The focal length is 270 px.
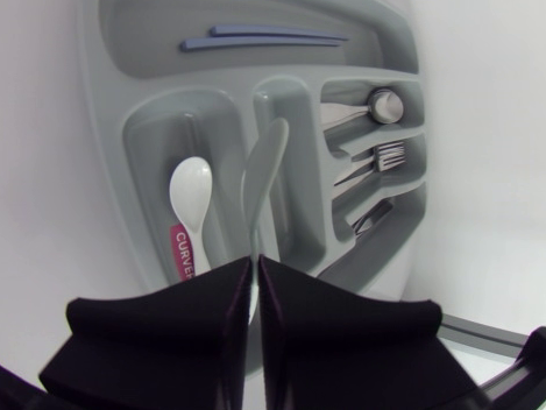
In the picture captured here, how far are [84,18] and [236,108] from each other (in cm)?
8.6

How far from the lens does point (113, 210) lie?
124 mm

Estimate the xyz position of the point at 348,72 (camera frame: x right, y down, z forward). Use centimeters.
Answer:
(5.5, -9.3, 16.7)

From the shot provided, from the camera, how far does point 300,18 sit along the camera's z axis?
19.1cm

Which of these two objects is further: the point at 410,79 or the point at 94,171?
the point at 410,79

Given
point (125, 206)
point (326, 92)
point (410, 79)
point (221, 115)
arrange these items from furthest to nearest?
point (410, 79)
point (326, 92)
point (221, 115)
point (125, 206)

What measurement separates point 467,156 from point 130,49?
2.180 ft

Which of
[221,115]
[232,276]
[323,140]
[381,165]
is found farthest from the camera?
[381,165]

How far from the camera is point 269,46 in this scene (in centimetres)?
17.4

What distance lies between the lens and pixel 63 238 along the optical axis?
4.15 inches

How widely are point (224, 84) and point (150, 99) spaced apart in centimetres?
3.6

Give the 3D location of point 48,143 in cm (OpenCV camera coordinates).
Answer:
(-11.0, -2.9, 9.3)

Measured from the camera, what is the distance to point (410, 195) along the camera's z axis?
0.34 meters

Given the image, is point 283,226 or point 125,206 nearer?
point 125,206

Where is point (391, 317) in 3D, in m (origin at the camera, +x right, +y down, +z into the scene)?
(0.022, 0.020, 0.041)

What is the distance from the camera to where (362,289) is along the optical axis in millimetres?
237

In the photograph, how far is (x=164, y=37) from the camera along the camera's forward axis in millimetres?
122

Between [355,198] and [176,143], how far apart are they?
189 mm

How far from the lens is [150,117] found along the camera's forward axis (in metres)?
0.13

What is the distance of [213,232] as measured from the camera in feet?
0.54

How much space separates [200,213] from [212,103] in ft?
0.22

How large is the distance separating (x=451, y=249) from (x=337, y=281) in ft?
1.90

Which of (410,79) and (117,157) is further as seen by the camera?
(410,79)
